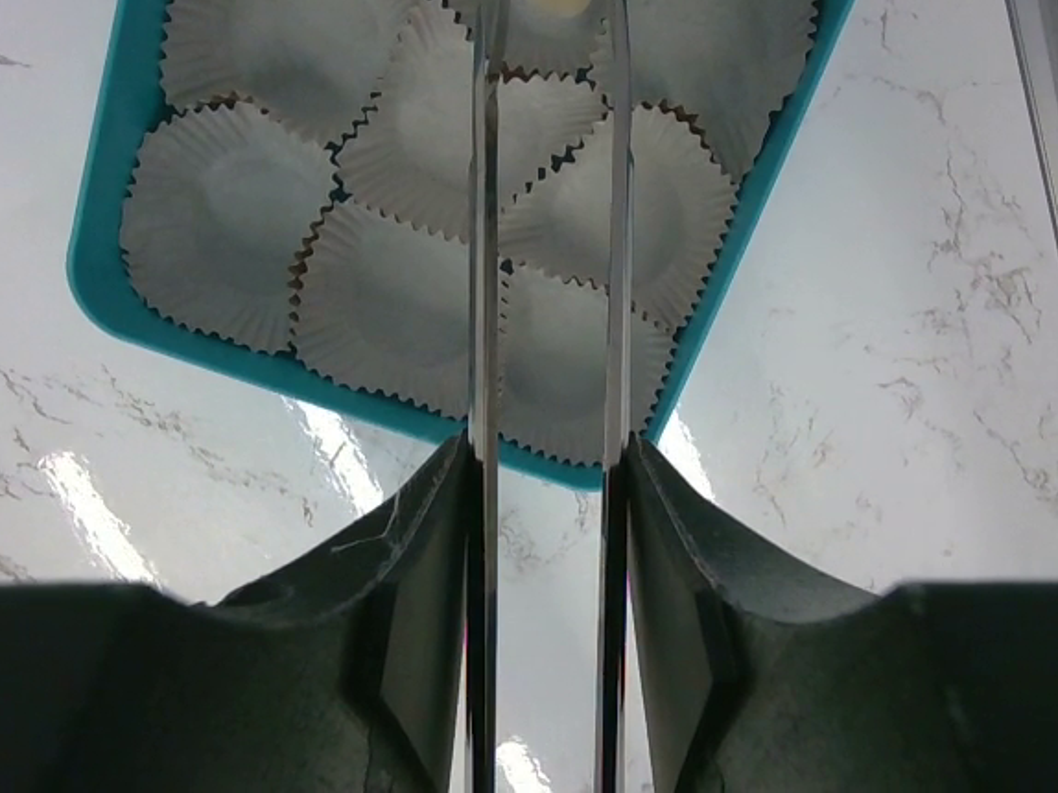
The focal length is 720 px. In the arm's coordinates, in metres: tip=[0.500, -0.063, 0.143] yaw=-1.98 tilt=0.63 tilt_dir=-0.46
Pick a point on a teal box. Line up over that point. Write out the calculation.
Teal box: at (131, 109)
Where the gripper would land: (539, 338)
Gap right in the image ≈ -0.119 m
Gap up in the image ≈ 0.076 m
Image right, in the arm's axes = (cos(yaw), sin(yaw)) = (cos(-1.98), sin(-1.98)) = (-0.398, -0.917)
Image up, in the arm's axes = (-sin(yaw), cos(yaw)) = (0.917, -0.398)
Move = gap right × image right + gap up × image up = -0.119 × (-0.398, -0.917) + 0.076 × (0.917, -0.398) = (0.117, 0.079) m
Goal = tip + move = (0.500, -0.063) + (0.117, 0.079) = (0.617, 0.016) m
Length of the move = √(0.117² + 0.079²) = 0.141 m
Lined up already (within 0.02 m)? 0.141 ≥ 0.02, so no
